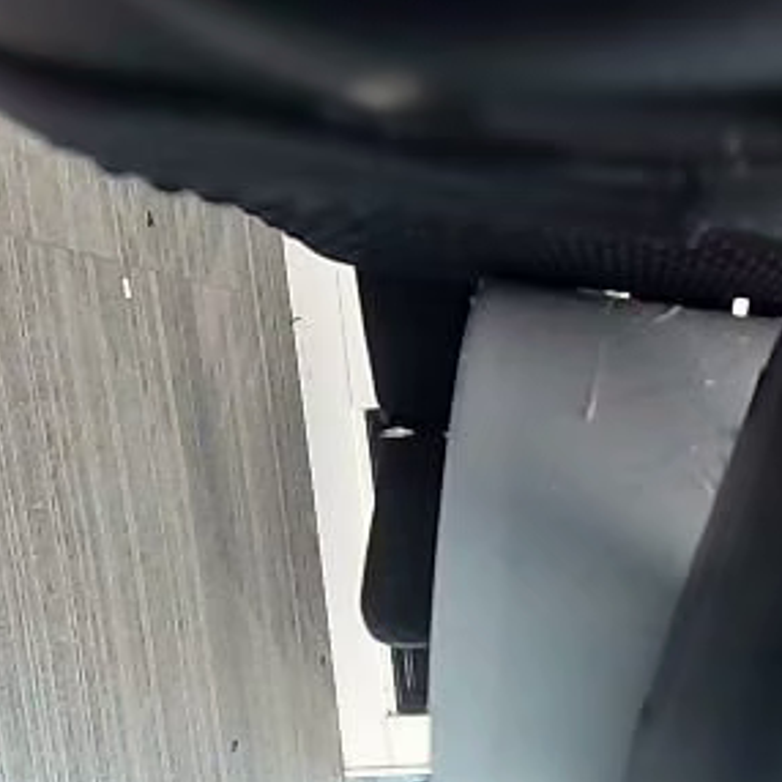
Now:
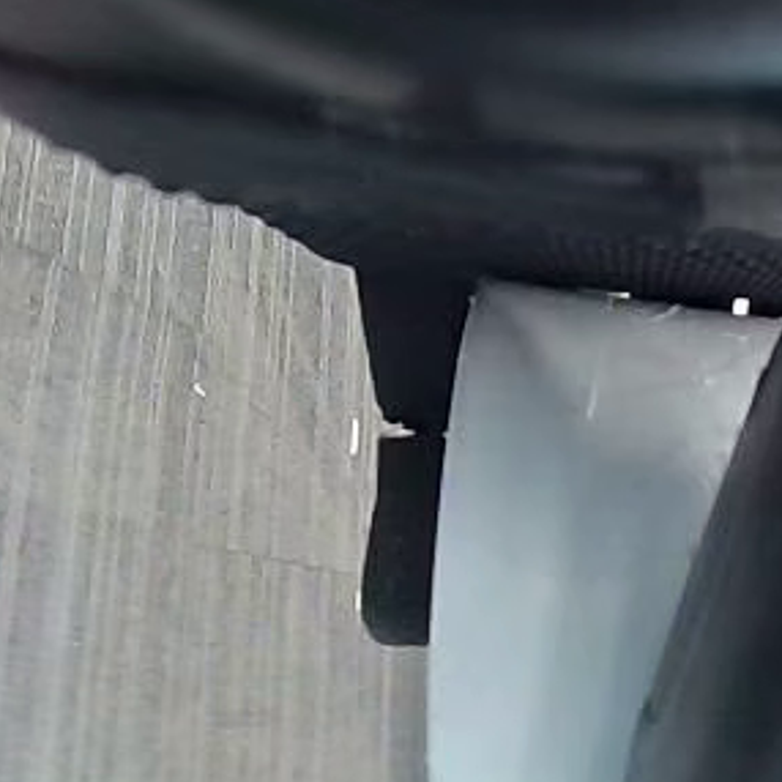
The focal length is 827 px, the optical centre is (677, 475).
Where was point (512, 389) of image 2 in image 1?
moved
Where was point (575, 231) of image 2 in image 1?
on the gripper
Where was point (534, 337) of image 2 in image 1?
moved
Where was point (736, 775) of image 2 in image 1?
on the gripper
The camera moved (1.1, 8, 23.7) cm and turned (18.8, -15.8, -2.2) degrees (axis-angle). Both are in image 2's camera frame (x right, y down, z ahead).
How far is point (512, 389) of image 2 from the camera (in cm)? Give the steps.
Same point in image 1: it moved, so can't triangulate
Depth ≈ 9.9 cm
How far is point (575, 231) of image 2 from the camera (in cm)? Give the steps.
Same point in image 1: it moves with the camera, so can't triangulate
Depth ≈ 5.8 cm
